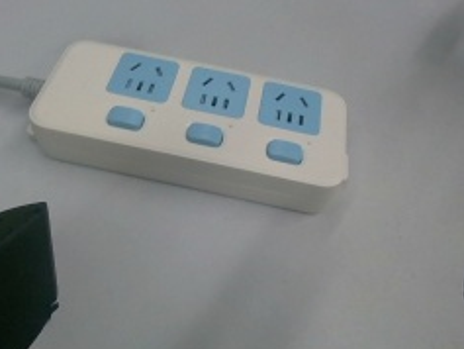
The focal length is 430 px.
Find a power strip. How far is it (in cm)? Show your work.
Pixel: (226, 132)
Edges: (40, 92), (346, 157)
Size in the image = √((346 − 40)² + (157 − 92)²) = 313 px
Real size ≈ 16.7 cm
Depth = focal length × real size ÷ size in the image = 430 × 16.7 ÷ 313 = 22.9 cm
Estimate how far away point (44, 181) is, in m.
0.231
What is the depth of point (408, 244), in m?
0.231
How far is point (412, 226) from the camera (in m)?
0.238
